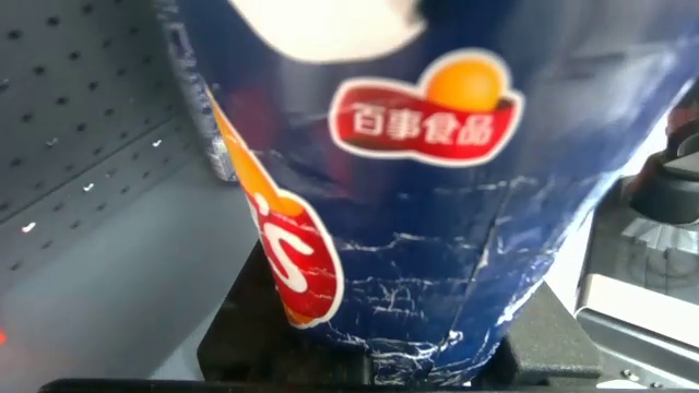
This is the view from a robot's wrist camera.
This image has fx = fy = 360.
1. distance the point at (174, 166) and the point at (155, 36)
Options: 3.2in | 5.0in
5.0in
2. distance the point at (609, 325) and the point at (571, 326)
Options: 16.3in | 7.8in
16.3in
3. distance the point at (46, 322) and the point at (149, 55)
Options: 1.7in | 5.2in | 3.0in | 9.0in
9.0in
4. Which would the camera see as farther away: the point at (46, 322) or the point at (609, 325)?
Options: the point at (609, 325) | the point at (46, 322)
the point at (609, 325)
